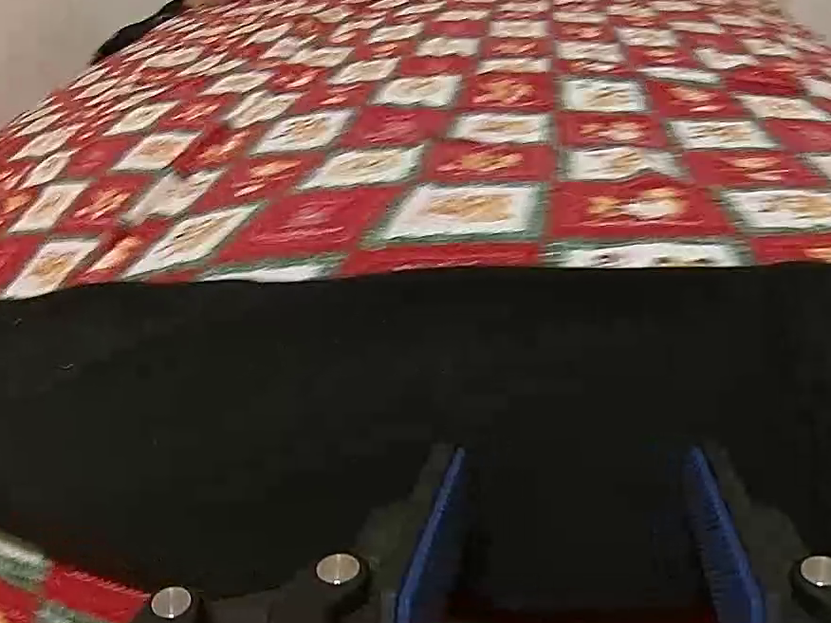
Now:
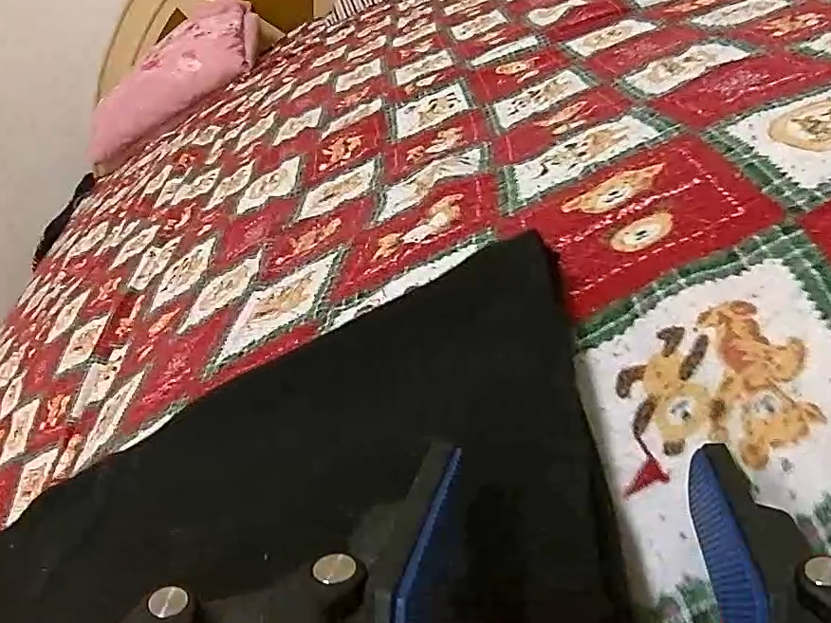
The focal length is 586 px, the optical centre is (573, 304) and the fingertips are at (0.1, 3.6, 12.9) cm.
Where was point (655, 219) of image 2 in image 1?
out of view
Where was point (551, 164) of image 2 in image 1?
[772, 206]
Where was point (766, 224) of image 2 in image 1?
out of view
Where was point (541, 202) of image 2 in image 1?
[782, 237]
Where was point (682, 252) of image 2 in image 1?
out of view
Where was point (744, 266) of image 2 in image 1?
out of view
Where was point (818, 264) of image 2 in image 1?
out of view
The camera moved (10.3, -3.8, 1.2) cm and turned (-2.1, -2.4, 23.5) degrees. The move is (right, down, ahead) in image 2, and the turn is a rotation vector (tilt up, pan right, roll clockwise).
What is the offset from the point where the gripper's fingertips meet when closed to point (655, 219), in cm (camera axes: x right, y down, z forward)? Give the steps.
Same point in image 1: out of view, so can't triangulate
Estimated depth ≈ 19.8 cm
Right of the camera = (x - centre x) * depth / focal length = (655 - 573) * 19.8 / 586 = 2.8 cm
Down from the camera = (y - centre y) * depth / focal length = (219 - 304) * 19.8 / 586 = -2.9 cm
From the fingertips = (right, down, depth) - fingertips = (2.8, -2.9, 19.8) - (0.1, 3.6, 12.9) = (2.7, -6.5, 6.9) cm
Would the fingertips close on that exact spot? no
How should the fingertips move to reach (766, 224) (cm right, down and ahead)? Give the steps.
Same point in image 1: out of view, so can't triangulate
Estimated depth ≈ 17.3 cm
Right of the camera ≈ 6.0 cm
Down from the camera ≈ -2.5 cm
From the fingertips = (right, down, depth) - fingertips = (6.0, -2.5, 17.3) - (0.1, 3.6, 12.9) = (5.9, -6.1, 4.4) cm
Would the fingertips close on that exact spot? no
